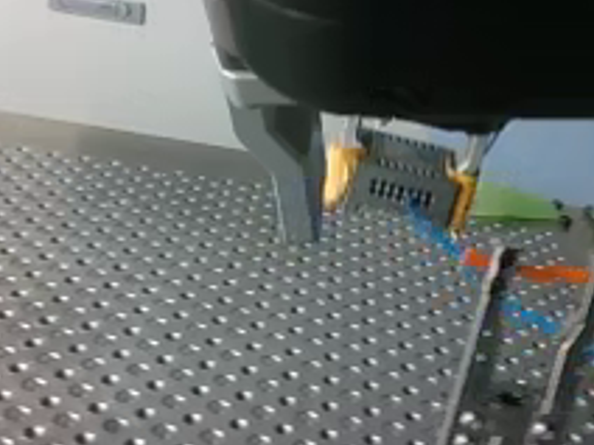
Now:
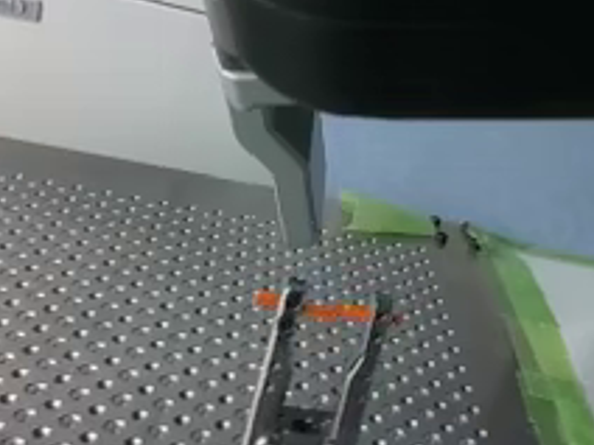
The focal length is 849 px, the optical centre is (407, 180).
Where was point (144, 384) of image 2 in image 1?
[287, 370]
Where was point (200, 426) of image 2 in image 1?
[348, 413]
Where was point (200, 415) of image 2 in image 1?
[347, 401]
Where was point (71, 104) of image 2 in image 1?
[174, 105]
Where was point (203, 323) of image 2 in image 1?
[338, 308]
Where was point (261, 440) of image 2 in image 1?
[468, 415]
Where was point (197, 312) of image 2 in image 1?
[330, 297]
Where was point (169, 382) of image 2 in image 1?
[312, 367]
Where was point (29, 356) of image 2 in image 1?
[172, 343]
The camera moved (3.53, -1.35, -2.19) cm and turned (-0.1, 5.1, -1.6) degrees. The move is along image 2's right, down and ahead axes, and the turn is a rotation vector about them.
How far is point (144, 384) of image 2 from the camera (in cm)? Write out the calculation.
In image 1: (287, 370)
Lens distortion: small
Without the rotation = (287, 370) rotated by (0.1, -5.1, 1.6) degrees = (203, 367)
Disparity in x = 203 - 144 = 59 px
Pixels from centre = 203 - 407 = -204 px
Depth = (focal length * move right - pixels from centre * move ahead) / disparity = (849 * 3.53 - (-204) * (-2.19)) / 59 = (2996.97 - 446.76) / 59 = 2550.21 / 59 = 43.2 cm
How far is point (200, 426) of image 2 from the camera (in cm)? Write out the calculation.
In image 1: (348, 413)
Lens distortion: small
Without the rotation = (348, 413) rotated by (0.1, -5.1, 1.6) degrees = (265, 411)
Disparity in x = 265 - 200 = 65 px
Pixels from centre = 265 - 407 = -142 px
Depth = (focal length * move right - pixels from centre * move ahead) / disparity = (849 * 3.53 - (-142) * (-2.19)) / 65 = (2996.97 - 310.98) / 65 = 2685.99 / 65 = 41.3 cm
